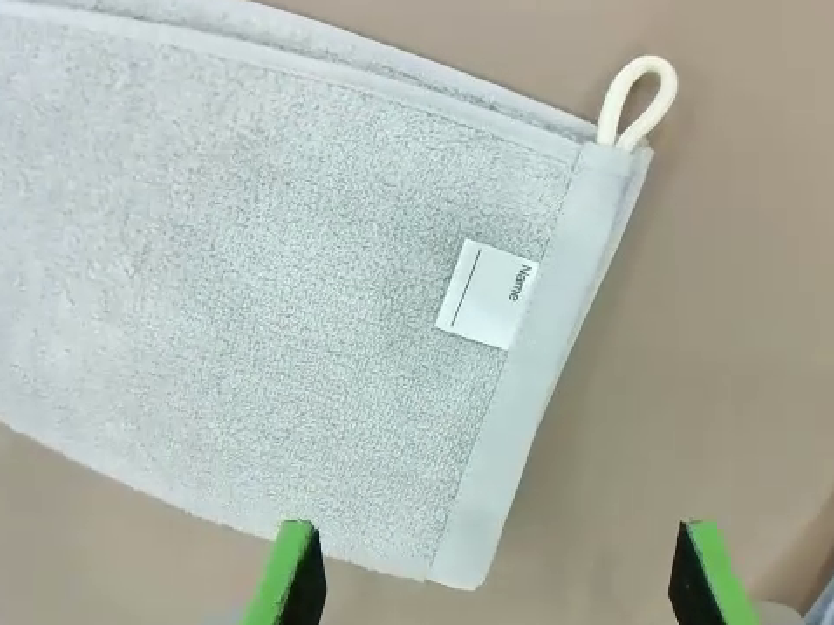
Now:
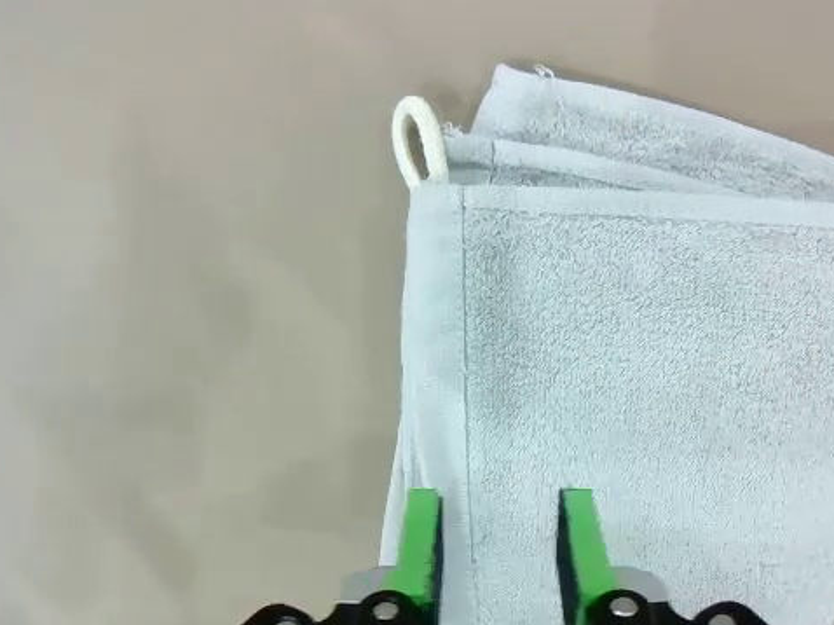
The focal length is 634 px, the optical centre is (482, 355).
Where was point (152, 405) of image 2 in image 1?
out of view
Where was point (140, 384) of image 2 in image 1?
out of view
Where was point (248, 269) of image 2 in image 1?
out of view
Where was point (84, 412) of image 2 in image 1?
out of view
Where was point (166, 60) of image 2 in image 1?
out of view
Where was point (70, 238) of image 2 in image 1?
out of view
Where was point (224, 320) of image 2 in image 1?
out of view
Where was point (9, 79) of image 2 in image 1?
out of view
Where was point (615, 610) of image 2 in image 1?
on the gripper
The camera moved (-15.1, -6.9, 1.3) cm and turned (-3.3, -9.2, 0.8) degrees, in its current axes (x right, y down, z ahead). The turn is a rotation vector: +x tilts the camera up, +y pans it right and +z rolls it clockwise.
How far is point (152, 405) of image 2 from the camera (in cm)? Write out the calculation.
Same point in image 1: out of view, so can't triangulate
Depth ≈ 23.7 cm
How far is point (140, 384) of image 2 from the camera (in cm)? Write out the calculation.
Same point in image 1: out of view, so can't triangulate
Depth ≈ 23.4 cm
